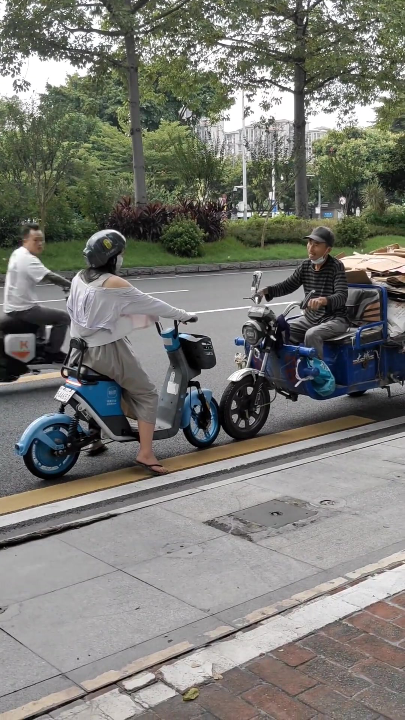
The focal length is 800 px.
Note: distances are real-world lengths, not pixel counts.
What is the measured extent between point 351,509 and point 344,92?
26515 mm

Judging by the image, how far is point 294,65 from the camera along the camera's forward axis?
27188 mm

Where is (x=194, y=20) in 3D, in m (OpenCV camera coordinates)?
(-0.24, -9.98, 23.56)

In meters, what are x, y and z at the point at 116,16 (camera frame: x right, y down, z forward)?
(-2.32, -9.24, 21.58)

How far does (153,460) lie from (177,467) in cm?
29

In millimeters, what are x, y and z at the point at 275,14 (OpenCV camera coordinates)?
(2307, -10976, 25531)

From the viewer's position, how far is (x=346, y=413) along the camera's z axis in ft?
25.1

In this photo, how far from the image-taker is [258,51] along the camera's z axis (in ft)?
85.5

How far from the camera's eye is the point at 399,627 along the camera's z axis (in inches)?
132

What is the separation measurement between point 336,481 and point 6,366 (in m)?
4.10

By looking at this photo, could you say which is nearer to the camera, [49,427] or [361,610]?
[361,610]

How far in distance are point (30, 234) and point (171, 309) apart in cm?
329

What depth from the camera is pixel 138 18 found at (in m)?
22.9

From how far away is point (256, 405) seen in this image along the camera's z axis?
261 inches

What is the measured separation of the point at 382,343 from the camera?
7.09 metres

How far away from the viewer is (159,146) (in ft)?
134

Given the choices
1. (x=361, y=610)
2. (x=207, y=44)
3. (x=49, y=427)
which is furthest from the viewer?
(x=207, y=44)

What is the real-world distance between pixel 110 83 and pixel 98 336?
30.1 metres

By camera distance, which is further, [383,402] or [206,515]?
[383,402]

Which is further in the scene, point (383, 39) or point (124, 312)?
point (383, 39)

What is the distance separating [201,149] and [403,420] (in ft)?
68.9

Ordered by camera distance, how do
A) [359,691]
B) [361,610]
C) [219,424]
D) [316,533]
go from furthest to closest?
1. [219,424]
2. [316,533]
3. [361,610]
4. [359,691]

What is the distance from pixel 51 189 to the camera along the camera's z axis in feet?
76.3
